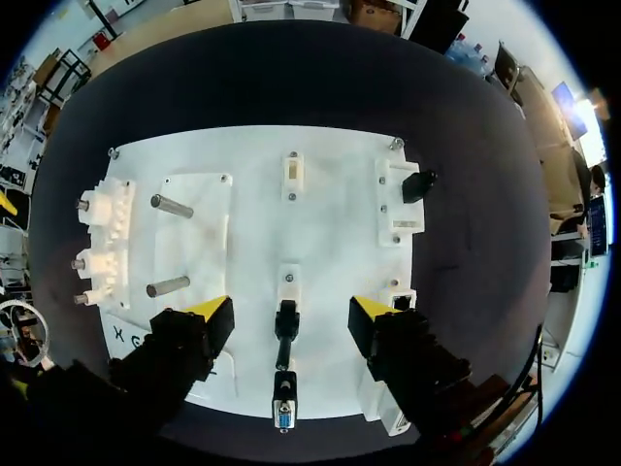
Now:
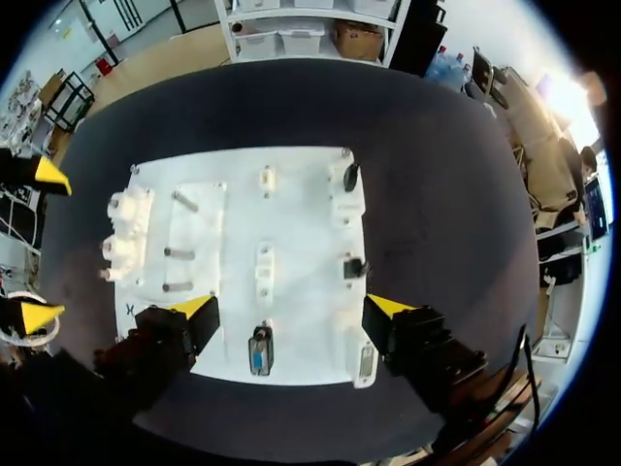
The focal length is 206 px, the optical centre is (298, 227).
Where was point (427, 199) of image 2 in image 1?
[474, 211]
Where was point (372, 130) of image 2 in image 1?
[419, 118]
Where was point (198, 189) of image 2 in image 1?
[194, 183]
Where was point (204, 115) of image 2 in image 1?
[203, 81]
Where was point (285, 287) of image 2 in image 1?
[314, 322]
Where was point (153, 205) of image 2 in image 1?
[135, 204]
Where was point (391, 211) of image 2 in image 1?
[441, 224]
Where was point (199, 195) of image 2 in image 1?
[195, 192]
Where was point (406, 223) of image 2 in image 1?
[454, 240]
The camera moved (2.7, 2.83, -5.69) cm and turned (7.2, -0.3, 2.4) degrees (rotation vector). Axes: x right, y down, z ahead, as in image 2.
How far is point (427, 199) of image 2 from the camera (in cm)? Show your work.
Match in image 1: (474, 211)
Lens distortion: too large to triangulate
Depth ≈ 21.0 cm
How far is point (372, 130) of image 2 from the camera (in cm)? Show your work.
Match in image 1: (419, 118)
Lens distortion: too large to triangulate
Depth ≈ 23.2 cm
